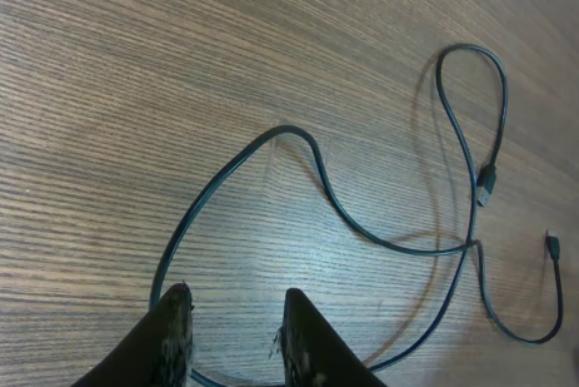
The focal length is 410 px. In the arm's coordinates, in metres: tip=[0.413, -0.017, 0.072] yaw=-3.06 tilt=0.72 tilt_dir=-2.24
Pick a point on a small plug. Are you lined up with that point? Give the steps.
Small plug: at (487, 178)
Where the gripper would land, going straight down: (132, 251)
Offset right in the picture ≈ 0.274 m
Offset up in the picture ≈ 0.035 m
Picture right, in the arm's axes = (cos(yaw), sin(yaw)) = (cos(-3.06), sin(-3.06)) = (-0.997, -0.082)
Picture up, in the arm's axes = (-sin(yaw), cos(yaw)) = (0.082, -0.997)
Move = offset right × picture right + offset up × picture up = 0.274 × (-0.997, -0.082) + 0.035 × (0.082, -0.997) = (-0.270, -0.057) m
New position = tip + move = (0.413, -0.017) + (-0.270, -0.057) = (0.143, -0.074) m
Distance to move = √((-0.270)² + (-0.057)²) = 0.276 m
Lined up (within 0.02 m)? 0.276 ≥ 0.02, so no
